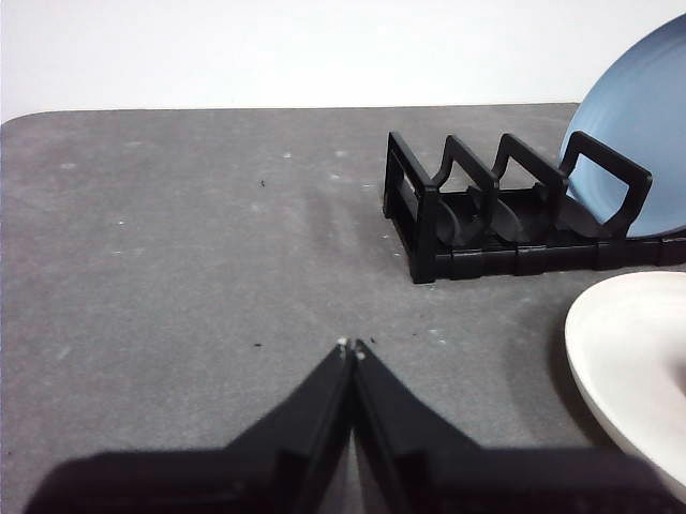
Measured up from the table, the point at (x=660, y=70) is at 12.7 centimetres.
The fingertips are 11.9 centimetres off the table.
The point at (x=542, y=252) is 1.7 centimetres above the table.
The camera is 21.3 centimetres above the table.
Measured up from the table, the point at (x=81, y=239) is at 0.0 centimetres.
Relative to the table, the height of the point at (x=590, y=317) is 1.8 centimetres.
